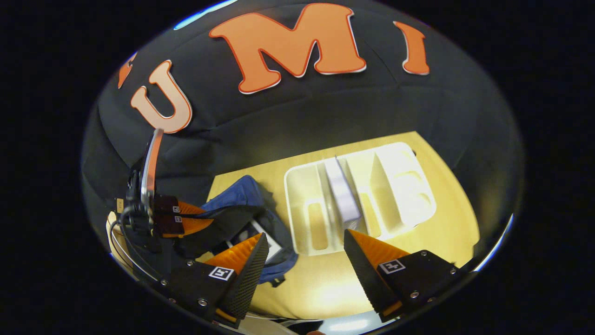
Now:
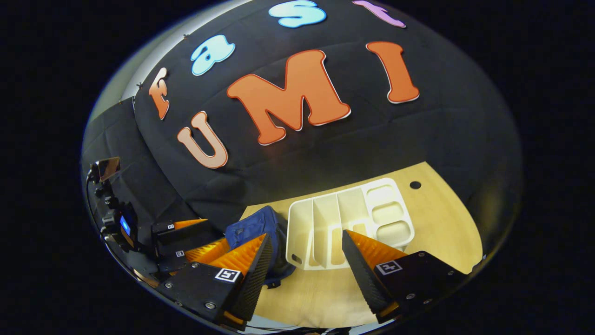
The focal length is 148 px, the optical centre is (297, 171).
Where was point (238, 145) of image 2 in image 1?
[207, 98]
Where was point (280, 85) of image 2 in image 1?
[288, 25]
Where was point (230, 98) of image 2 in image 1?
[212, 39]
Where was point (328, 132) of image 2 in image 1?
[334, 85]
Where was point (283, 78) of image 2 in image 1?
[295, 19]
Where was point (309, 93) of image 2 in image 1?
[324, 39]
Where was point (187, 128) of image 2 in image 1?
[142, 87]
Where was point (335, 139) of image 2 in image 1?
[339, 94]
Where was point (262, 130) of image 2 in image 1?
[247, 73]
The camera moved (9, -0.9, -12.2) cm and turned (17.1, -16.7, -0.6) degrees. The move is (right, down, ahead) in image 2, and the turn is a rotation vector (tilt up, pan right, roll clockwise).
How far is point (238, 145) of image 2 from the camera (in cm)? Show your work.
Same point in image 1: (207, 98)
Lens distortion: too large to triangulate
Estimated depth: about 50.0 cm
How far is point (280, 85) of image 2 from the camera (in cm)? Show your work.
Same point in image 1: (288, 25)
Lens distortion: too large to triangulate
Estimated depth: about 35.7 cm
